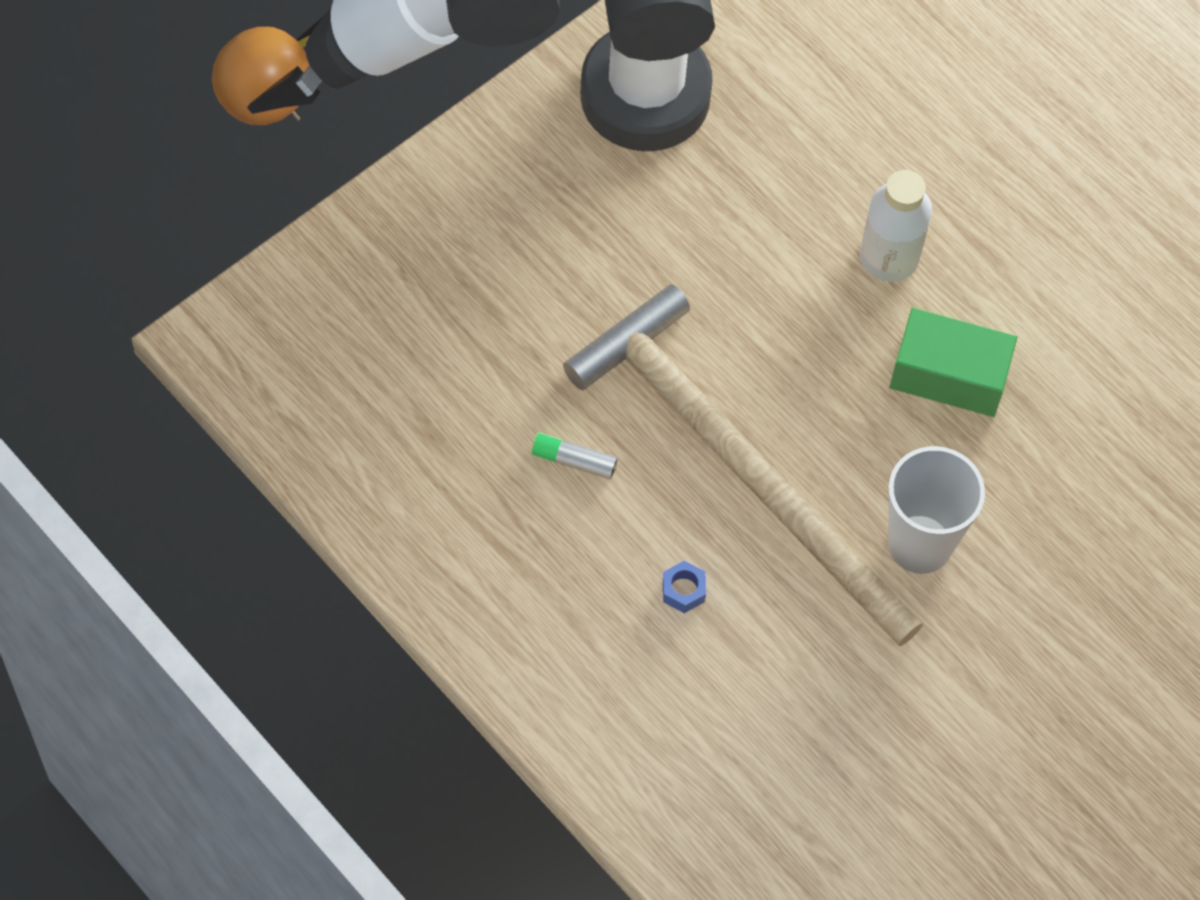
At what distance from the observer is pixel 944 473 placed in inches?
91.33

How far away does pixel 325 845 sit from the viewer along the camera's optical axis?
204.0cm

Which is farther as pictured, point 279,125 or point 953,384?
point 279,125

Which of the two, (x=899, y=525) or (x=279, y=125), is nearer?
(x=899, y=525)

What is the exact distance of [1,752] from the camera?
3.028 m

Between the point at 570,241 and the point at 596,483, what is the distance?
0.709 feet

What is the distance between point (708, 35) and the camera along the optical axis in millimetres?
2384

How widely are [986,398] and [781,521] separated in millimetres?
191

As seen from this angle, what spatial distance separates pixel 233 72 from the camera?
2.404 m

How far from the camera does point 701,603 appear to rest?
7.683 ft

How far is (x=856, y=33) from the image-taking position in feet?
8.441

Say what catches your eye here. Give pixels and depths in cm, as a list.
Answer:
- cup (931, 507): 236.4 cm
- hammer (735, 451): 237.3 cm

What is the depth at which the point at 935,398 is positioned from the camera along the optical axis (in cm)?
242.0

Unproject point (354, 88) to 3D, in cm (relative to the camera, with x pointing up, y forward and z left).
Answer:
(39.7, 337.4, 26.9)

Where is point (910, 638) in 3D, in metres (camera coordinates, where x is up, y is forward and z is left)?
(-0.143, 2.332, -0.236)

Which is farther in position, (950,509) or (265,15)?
(265,15)

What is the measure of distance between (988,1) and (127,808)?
3.338 feet

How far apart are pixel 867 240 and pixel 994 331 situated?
12.8 cm
